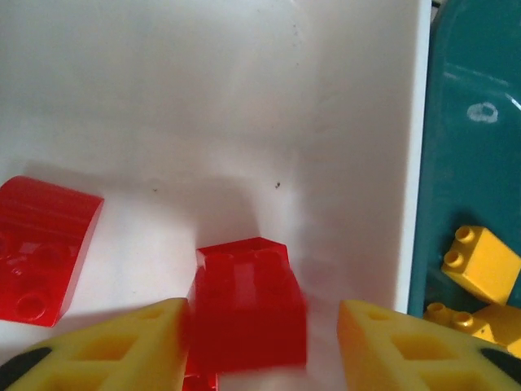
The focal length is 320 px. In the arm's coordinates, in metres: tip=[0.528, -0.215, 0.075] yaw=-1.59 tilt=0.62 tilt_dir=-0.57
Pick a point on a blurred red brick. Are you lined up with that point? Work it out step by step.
Blurred red brick: pixel (247, 301)
Where the gripper would land if lowered straight down: (244, 299)
Error right in the picture ≈ 0.001 m
Error up in the picture ≈ -0.001 m
Picture right, in the arm's axes = (cos(yaw), sin(yaw)) = (cos(-1.59), sin(-1.59)) = (-0.019, -1.000)
Picture up, in the arm's axes = (-sin(yaw), cos(yaw)) = (1.000, -0.019)
Move = error right × picture right + error up × picture up = 0.001 × (-0.019, -1.000) + (-0.001) × (1.000, -0.019) = (-0.001, -0.001) m
Target = tip + move = (0.528, -0.215) + (-0.001, -0.001) = (0.527, -0.216) m
Distance to move = √((-0.001)² + (-0.001)²) = 0.001 m
Lined up (within 0.02 m)? 0.001 < 0.02, so yes
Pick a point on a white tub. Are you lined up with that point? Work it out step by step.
White tub: pixel (245, 98)
Where the gripper would land if lowered straight down: (244, 299)
Error right in the picture ≈ 0.011 m
Error up in the picture ≈ 0.084 m
Picture right, in the arm's axes = (cos(yaw), sin(yaw)) = (cos(-1.59), sin(-1.59)) = (-0.019, -1.000)
Picture up, in the arm's axes = (-sin(yaw), cos(yaw)) = (1.000, -0.019)
Move = error right × picture right + error up × picture up = 0.011 × (-0.019, -1.000) + 0.084 × (1.000, -0.019) = (0.084, -0.013) m
Target = tip + move = (0.528, -0.215) + (0.084, -0.013) = (0.612, -0.228) m
Distance to move = √(0.084² + (-0.013)²) = 0.085 m
Lined up (within 0.02 m)? 0.085 ≥ 0.02, so no
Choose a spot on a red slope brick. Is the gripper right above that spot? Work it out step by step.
Red slope brick: pixel (45, 245)
Where the gripper would land if lowered straight down: (244, 299)
Error right in the picture ≈ -0.066 m
Error up in the picture ≈ 0.018 m
Picture right, in the arm's axes = (cos(yaw), sin(yaw)) = (cos(-1.59), sin(-1.59)) = (-0.019, -1.000)
Picture up, in the arm's axes = (-sin(yaw), cos(yaw)) = (1.000, -0.019)
Move = error right × picture right + error up × picture up = -0.066 × (-0.019, -1.000) + 0.018 × (1.000, -0.019) = (0.019, 0.066) m
Target = tip + move = (0.528, -0.215) + (0.019, 0.066) = (0.547, -0.149) m
Distance to move = √(0.019² + 0.066²) = 0.069 m
Lined up (within 0.02 m)? 0.069 ≥ 0.02, so no
